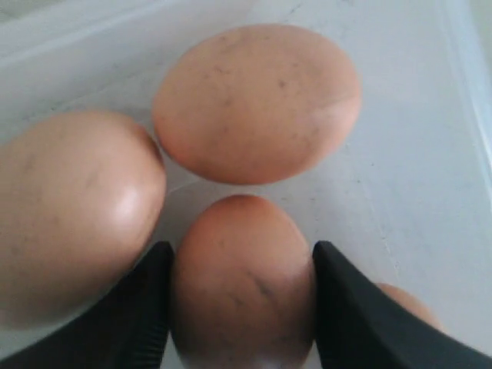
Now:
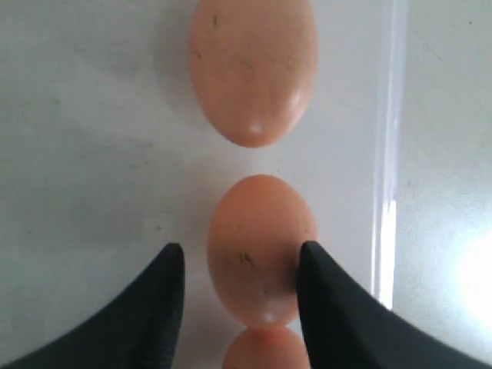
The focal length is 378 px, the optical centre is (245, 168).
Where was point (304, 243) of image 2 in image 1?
on the gripper
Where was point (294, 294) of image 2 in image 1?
moved
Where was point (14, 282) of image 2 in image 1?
out of view
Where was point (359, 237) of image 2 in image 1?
out of view
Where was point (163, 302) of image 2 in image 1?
on the gripper
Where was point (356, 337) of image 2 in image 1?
on the gripper
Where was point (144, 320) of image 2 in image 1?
on the gripper
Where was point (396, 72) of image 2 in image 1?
out of view
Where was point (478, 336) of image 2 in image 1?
out of view
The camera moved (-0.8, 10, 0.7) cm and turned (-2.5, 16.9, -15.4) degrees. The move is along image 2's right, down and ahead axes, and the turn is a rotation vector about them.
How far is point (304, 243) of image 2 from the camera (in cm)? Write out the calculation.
Same point in image 1: it moves with the camera, so can't triangulate
Depth by eye ≈ 11.6 cm
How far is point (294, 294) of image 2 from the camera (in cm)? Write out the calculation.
Same point in image 1: it moved, so can't triangulate
Depth by eye ≈ 11.8 cm
